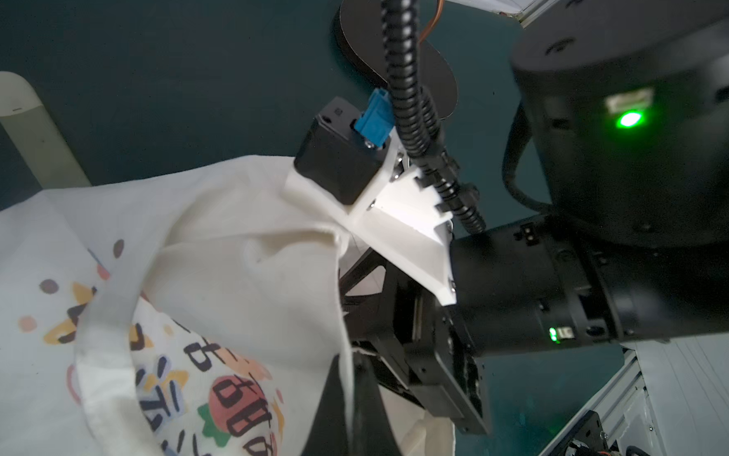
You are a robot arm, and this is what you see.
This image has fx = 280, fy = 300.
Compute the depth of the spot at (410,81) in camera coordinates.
Roughly 3.5 in.
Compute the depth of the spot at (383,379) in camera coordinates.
Roughly 7.1 in.
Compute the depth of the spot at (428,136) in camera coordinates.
Roughly 4.4 in.
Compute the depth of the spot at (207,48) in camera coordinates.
Roughly 10.8 in.
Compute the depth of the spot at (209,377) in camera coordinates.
Roughly 7.2 in.
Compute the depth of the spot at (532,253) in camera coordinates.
Roughly 5.3 in.
